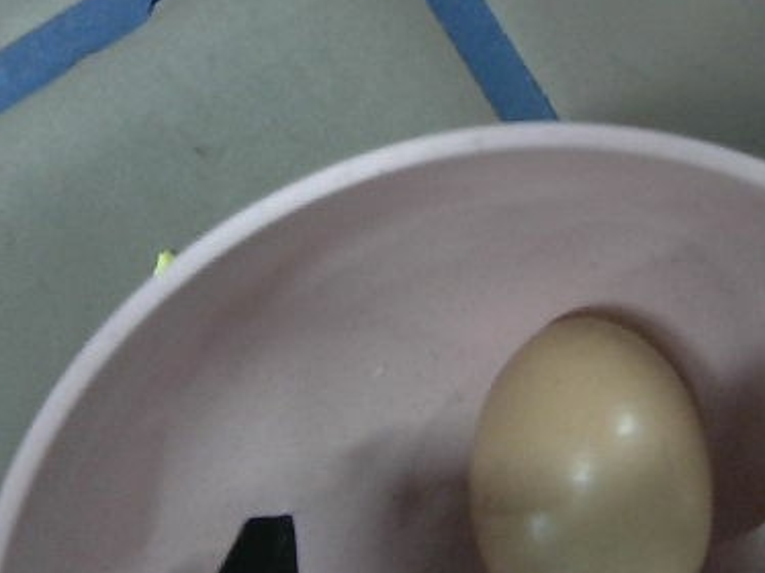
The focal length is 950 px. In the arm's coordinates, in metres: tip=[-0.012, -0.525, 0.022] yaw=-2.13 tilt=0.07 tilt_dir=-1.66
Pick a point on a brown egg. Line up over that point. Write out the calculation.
Brown egg: pixel (592, 483)
Spot straight below the gripper: (569, 539)
Gap right in the image ≈ 0.003 m
Gap up in the image ≈ 0.012 m
Image right, in the arm's axes = (cos(yaw), sin(yaw)) = (cos(-2.13), sin(-2.13)) = (-0.531, -0.848)
Image up, in the arm's axes = (-sin(yaw), cos(yaw)) = (0.848, -0.531)
Move = gap right × image right + gap up × image up = 0.003 × (-0.531, -0.848) + 0.012 × (0.848, -0.531) = (0.009, -0.009) m
Goal = tip + move = (-0.012, -0.525) + (0.009, -0.009) = (-0.003, -0.534) m
Length of the move = √(0.009² + (-0.009)²) = 0.013 m
Lined up before the move (within 0.02 m)? 0.013 < 0.02, so yes
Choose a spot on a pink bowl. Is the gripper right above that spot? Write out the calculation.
Pink bowl: pixel (348, 318)
Spot straight below the gripper: (569, 539)
Gap right in the image ≈ -0.038 m
Gap up in the image ≈ 0.036 m
Image right, in the arm's axes = (cos(yaw), sin(yaw)) = (cos(-2.13), sin(-2.13)) = (-0.531, -0.848)
Image up, in the arm's axes = (-sin(yaw), cos(yaw)) = (0.848, -0.531)
Move = gap right × image right + gap up × image up = -0.038 × (-0.531, -0.848) + 0.036 × (0.848, -0.531) = (0.051, 0.013) m
Goal = tip + move = (-0.012, -0.525) + (0.051, 0.013) = (0.039, -0.512) m
Length of the move = √(0.051² + 0.013²) = 0.053 m
Lined up (within 0.02 m)? 0.053 ≥ 0.02, so no
